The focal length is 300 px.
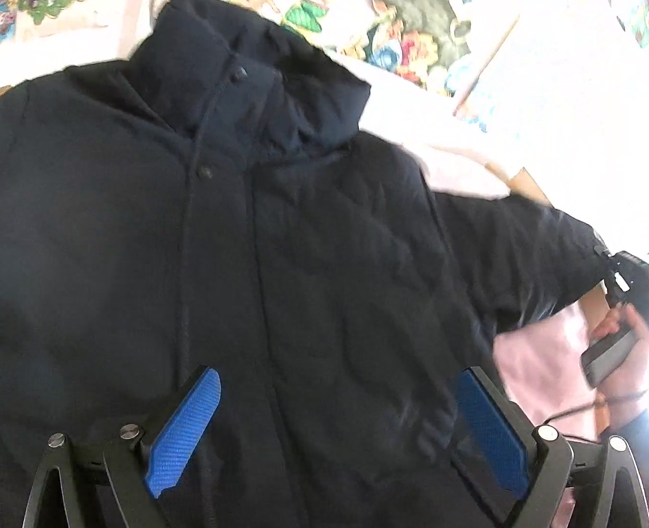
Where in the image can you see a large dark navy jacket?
(287, 249)

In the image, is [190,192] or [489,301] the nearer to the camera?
[190,192]

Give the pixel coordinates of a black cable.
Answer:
[576,409]

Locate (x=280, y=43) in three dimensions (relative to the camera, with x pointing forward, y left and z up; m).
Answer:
(0.226, 0.044, 0.213)

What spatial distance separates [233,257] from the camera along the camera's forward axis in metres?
0.21

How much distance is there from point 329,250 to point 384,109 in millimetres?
341

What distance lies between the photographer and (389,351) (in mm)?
214

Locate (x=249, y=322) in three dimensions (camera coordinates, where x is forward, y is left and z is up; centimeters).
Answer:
(18.7, 4.9, -3.8)

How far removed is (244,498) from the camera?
118 millimetres

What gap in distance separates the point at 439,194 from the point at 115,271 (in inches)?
12.63

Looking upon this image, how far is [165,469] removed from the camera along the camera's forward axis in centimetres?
5.9

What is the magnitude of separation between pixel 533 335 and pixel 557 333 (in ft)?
0.15

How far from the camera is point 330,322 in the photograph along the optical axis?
0.21 meters

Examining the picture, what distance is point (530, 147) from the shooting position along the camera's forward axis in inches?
19.76

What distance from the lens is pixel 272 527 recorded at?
0.11 metres

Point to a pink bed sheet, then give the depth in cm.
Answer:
(542, 360), 28.8 cm

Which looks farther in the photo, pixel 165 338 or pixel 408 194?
pixel 408 194

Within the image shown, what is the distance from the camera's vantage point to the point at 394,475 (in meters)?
0.15

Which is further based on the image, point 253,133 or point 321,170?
point 321,170

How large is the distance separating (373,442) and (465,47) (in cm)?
54.1
